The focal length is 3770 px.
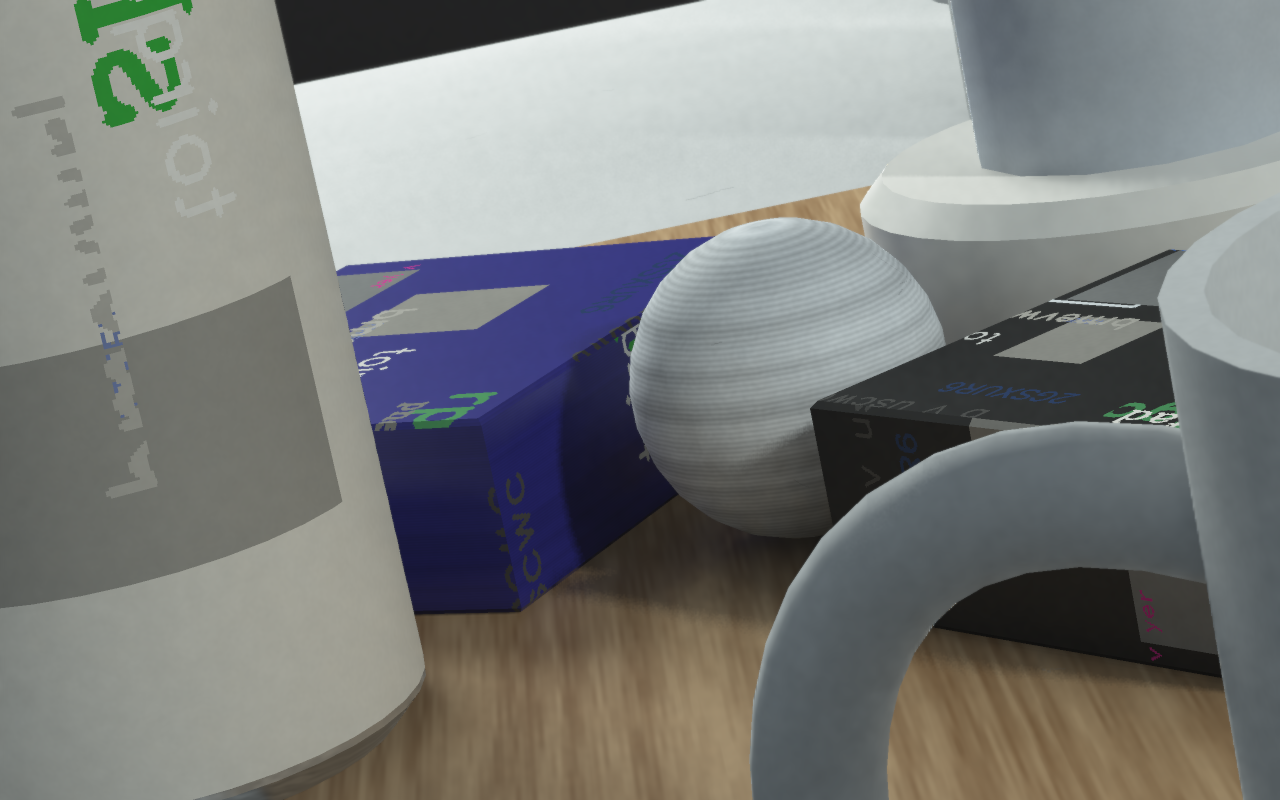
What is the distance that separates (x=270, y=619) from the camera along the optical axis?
0.440m

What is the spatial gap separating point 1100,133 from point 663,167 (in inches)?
10.12

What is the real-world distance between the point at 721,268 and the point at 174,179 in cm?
9.0

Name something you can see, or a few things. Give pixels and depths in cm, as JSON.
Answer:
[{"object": "ball", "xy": [767, 363], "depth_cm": 48.3}]

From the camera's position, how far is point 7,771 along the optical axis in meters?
0.441

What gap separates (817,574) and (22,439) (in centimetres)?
18.5

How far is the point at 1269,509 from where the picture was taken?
22.7 cm

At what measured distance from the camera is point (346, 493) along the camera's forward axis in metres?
0.450

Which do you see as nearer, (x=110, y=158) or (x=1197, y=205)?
(x=110, y=158)

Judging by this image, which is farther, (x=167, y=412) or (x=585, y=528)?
(x=585, y=528)

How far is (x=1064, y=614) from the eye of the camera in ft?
1.445

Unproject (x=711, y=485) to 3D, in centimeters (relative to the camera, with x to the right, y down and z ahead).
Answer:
(0.9, 1.1, 49.2)

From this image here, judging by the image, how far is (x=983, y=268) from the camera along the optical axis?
1.699 ft

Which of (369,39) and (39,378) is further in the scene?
(369,39)

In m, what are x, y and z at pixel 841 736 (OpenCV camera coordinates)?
(0.014, 0.024, 0.264)

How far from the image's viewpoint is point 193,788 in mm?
439

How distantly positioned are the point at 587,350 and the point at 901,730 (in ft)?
0.349

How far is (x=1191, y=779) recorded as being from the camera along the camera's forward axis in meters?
0.398
